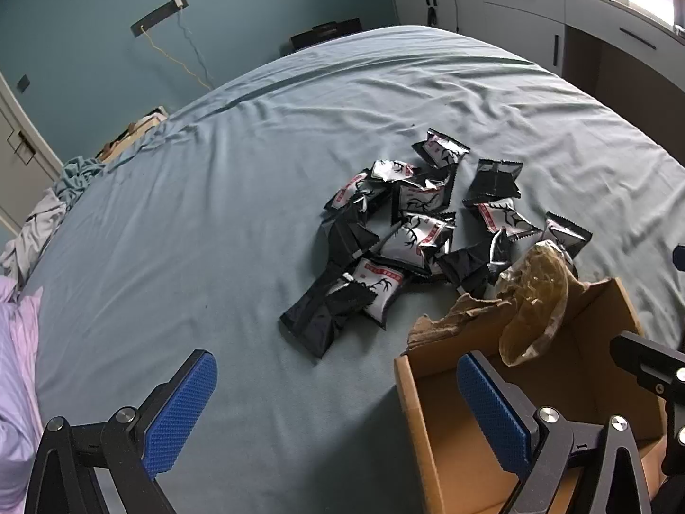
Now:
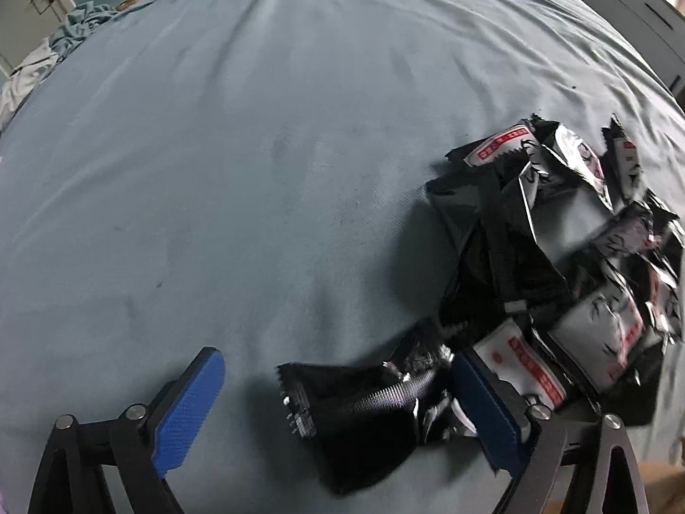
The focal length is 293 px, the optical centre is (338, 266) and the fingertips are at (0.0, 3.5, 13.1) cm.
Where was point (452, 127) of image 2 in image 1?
[329, 192]
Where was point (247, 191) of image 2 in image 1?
[238, 256]
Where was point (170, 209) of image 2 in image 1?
[203, 276]
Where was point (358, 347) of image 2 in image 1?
[298, 296]
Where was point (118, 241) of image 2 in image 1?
[178, 298]
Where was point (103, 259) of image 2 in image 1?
[169, 309]
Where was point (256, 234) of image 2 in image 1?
[246, 271]
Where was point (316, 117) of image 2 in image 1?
[263, 214]
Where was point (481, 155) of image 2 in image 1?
[338, 200]
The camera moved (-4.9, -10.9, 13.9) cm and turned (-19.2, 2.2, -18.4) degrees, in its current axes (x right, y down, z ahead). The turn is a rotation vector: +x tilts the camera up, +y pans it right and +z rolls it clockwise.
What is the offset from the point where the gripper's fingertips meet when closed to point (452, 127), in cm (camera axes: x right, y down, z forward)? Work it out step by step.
Match in image 1: (329, 192)
Lens distortion: too large to triangulate
Estimated depth ≈ 15.5 cm
Right of the camera ≈ 7.0 cm
Down from the camera ≈ -8.5 cm
From the fingertips = (right, down, depth) − fingertips = (7.0, -8.5, 15.5) − (0.0, 3.5, 13.1) = (7.0, -12.0, 2.4) cm
Is that point where the fingertips would close? no
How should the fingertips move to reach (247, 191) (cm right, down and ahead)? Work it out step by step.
Match in image 1: (238, 256)
Lens distortion: small
Corrected for the turn = (238, 256) rotated by (19.2, -2.2, 18.4) degrees = (242, 116)
Parallax in y = 116 − 191 = -75 px
Pixels from centre = 116 − 266 = -150 px
Depth = (focal length × move down − pixels from centre × move ahead) / parallax = (293 × (-10.9) − (-150) × 13.9) / (-75) = (-3193.7 − (-2085)) / (-75) = -1108.7 / (-75) = 14.8 cm
Right of the camera ≈ -4.8 cm
Down from the camera ≈ -4.0 cm
From the fingertips = (right, down, depth) − fingertips = (-4.8, -4.0, 14.8) − (0.0, 3.5, 13.1) = (-4.8, -7.5, 1.7) cm
Is that point where the fingertips would close? no
